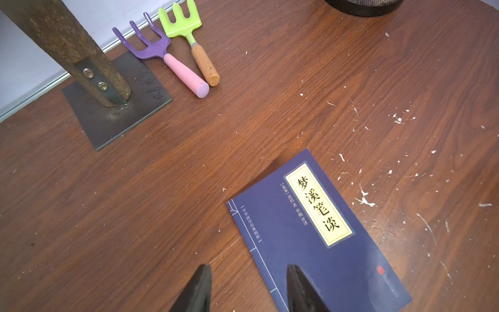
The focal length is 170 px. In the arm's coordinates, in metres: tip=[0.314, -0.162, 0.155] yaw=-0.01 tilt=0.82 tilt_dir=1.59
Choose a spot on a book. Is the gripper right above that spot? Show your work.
Book: at (270, 229)
Where the gripper would land: (252, 244)
Offset right in the image: about 0.023 m
Offset up in the image: about 0.016 m
Image right, in the arm's axes = (cos(yaw), sin(yaw)) = (cos(-0.01), sin(-0.01)) = (1.000, -0.010)
Image up, in the arm's axes = (-sin(yaw), cos(yaw)) = (0.010, 1.000)
Move = offset right * image right + offset up * image up = 0.023 * (1.000, -0.010) + 0.016 * (0.010, 1.000) = (0.023, 0.016) m
Goal = tip + move = (0.314, -0.162) + (0.023, 0.016) = (0.337, -0.146) m
Length of the move = sqrt(0.023^2 + 0.016^2) = 0.028 m
Lined up (within 0.02 m)? 0.028 >= 0.02, so no
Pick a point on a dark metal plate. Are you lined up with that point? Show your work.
Dark metal plate: at (135, 116)
Where the gripper would land: (252, 244)
Offset right in the image: about -0.196 m
Offset up in the image: about 0.185 m
Image right, in the arm's axes = (cos(yaw), sin(yaw)) = (cos(-0.01), sin(-0.01)) = (1.000, -0.010)
Image up, in the arm's axes = (-sin(yaw), cos(yaw)) = (0.010, 1.000)
Move = offset right * image right + offset up * image up = -0.196 * (1.000, -0.010) + 0.185 * (0.010, 1.000) = (-0.194, 0.187) m
Goal = tip + move = (0.314, -0.162) + (-0.194, 0.187) = (0.120, 0.025) m
Length of the move = sqrt((-0.194)^2 + 0.187^2) = 0.269 m
Lined up (within 0.02 m)? 0.269 >= 0.02, so no
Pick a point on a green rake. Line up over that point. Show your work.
Green rake: at (179, 23)
Where the gripper would land: (252, 244)
Offset right in the image: about -0.141 m
Offset up in the image: about 0.378 m
Image right, in the arm's axes = (cos(yaw), sin(yaw)) = (cos(-0.01), sin(-0.01)) = (1.000, -0.010)
Image up, in the arm's axes = (-sin(yaw), cos(yaw)) = (0.010, 1.000)
Move = offset right * image right + offset up * image up = -0.141 * (1.000, -0.010) + 0.378 * (0.010, 1.000) = (-0.137, 0.379) m
Goal = tip + move = (0.314, -0.162) + (-0.137, 0.379) = (0.177, 0.217) m
Length of the move = sqrt((-0.137)^2 + 0.379^2) = 0.403 m
Lined up to begin with (within 0.02 m)? 0.403 >= 0.02, so no
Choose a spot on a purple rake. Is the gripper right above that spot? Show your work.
Purple rake: at (151, 45)
Where the gripper would land: (252, 244)
Offset right in the image: about -0.193 m
Offset up in the image: about 0.330 m
Image right, in the arm's axes = (cos(yaw), sin(yaw)) = (cos(-0.01), sin(-0.01)) = (1.000, -0.010)
Image up, in the arm's axes = (-sin(yaw), cos(yaw)) = (0.010, 1.000)
Move = offset right * image right + offset up * image up = -0.193 * (1.000, -0.010) + 0.330 * (0.010, 1.000) = (-0.190, 0.332) m
Goal = tip + move = (0.314, -0.162) + (-0.190, 0.332) = (0.124, 0.170) m
Length of the move = sqrt((-0.190)^2 + 0.332^2) = 0.383 m
Lined up (within 0.02 m)? 0.383 >= 0.02, so no
